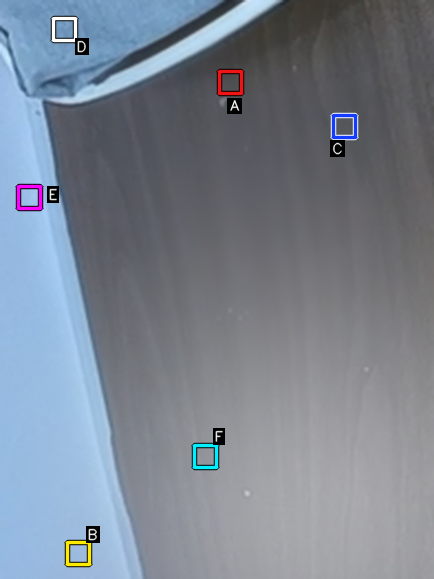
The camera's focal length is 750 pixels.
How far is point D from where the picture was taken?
13.7 in
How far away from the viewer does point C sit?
15.9 in
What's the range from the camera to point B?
25.0 in
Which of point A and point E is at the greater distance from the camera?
Point E
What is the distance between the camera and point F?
21.7 in
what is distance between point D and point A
4.8 in
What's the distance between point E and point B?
12.5 in
